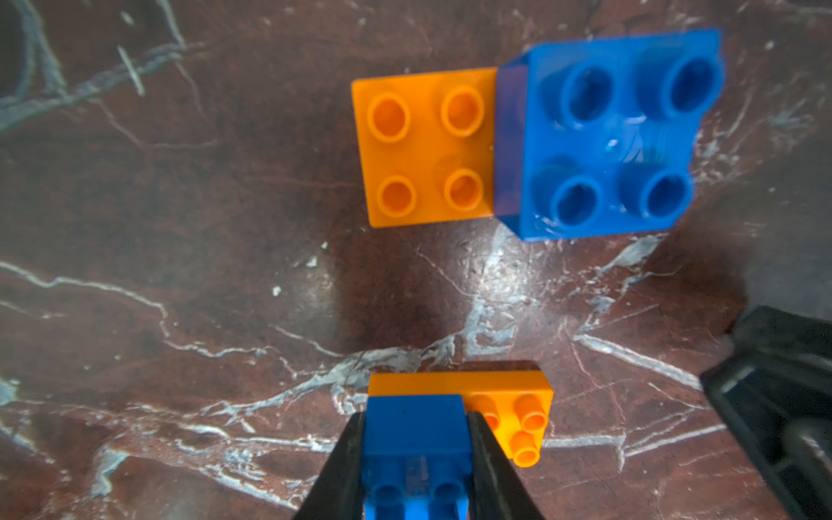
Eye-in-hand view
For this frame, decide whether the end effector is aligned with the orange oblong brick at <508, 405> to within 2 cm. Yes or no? No
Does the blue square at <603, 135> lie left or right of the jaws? Right
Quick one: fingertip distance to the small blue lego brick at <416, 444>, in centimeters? 1.5 cm
